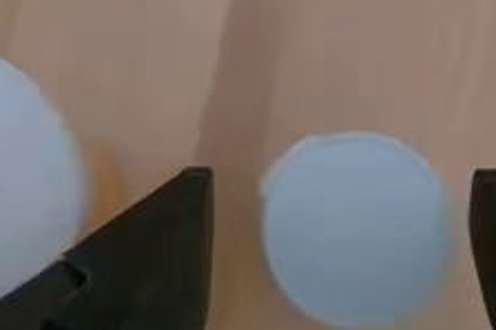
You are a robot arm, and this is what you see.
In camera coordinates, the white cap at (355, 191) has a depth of 3.8 in.
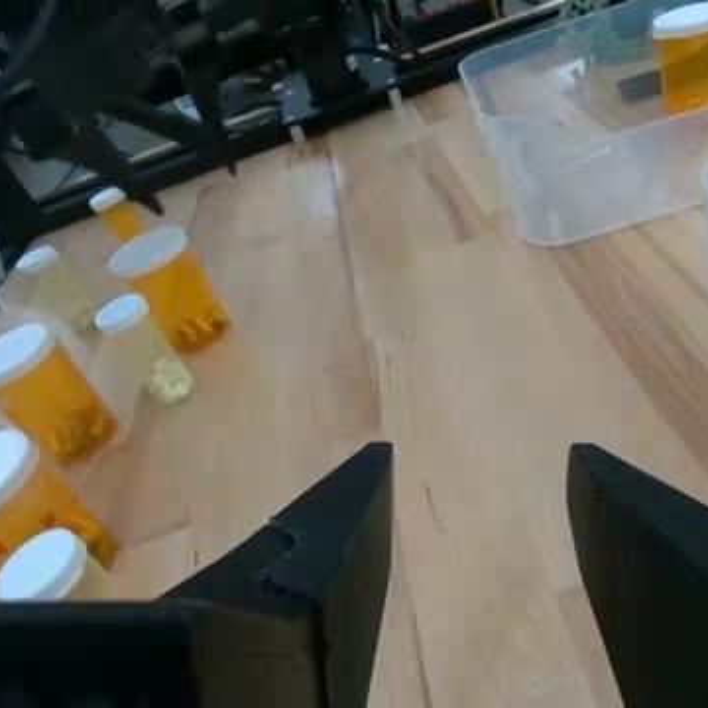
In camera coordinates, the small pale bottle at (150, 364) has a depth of 13.5 in.
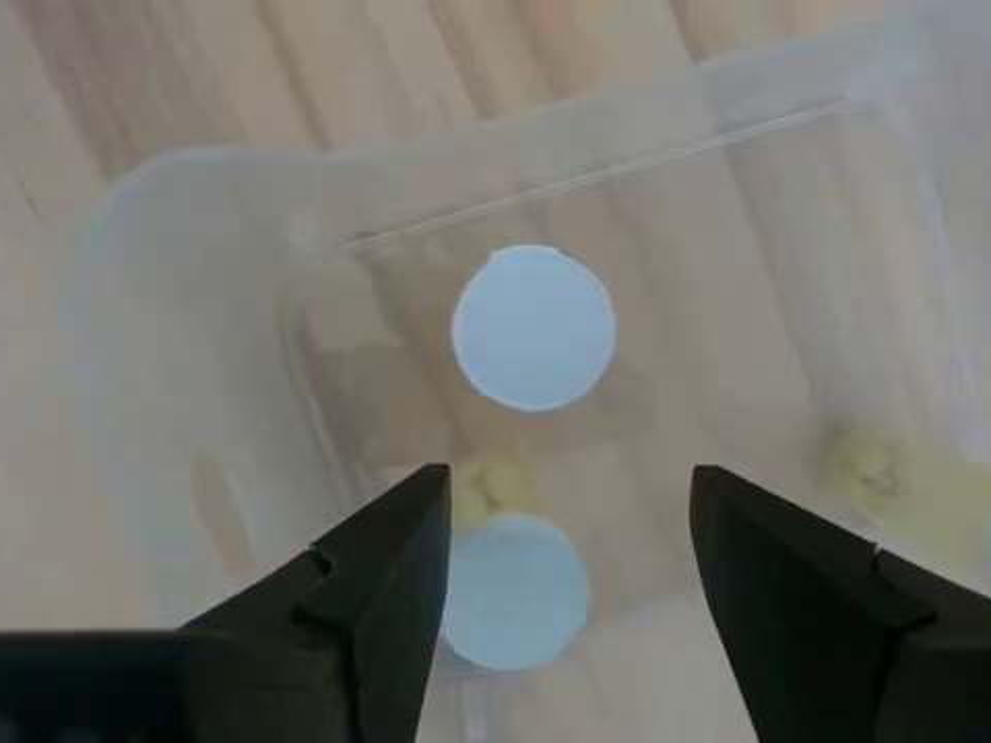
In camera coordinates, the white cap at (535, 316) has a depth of 4.3 in.
